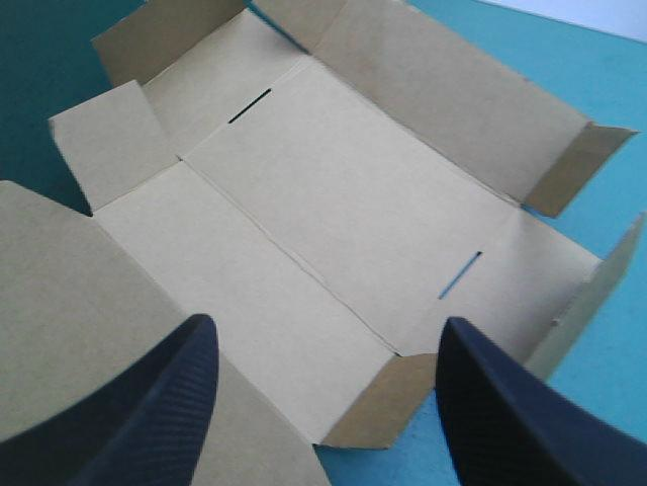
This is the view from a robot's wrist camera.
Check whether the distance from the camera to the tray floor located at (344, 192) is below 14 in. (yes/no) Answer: no
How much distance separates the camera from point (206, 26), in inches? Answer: 21.0 in
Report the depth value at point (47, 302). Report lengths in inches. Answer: 16.6 in
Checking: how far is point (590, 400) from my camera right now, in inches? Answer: 16.1 in
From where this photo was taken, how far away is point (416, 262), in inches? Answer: 18.1 in
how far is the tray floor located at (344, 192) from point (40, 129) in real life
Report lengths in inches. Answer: 12.6 in
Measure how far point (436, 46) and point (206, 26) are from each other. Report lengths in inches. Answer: 9.5 in
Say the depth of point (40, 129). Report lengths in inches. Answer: 20.5 in
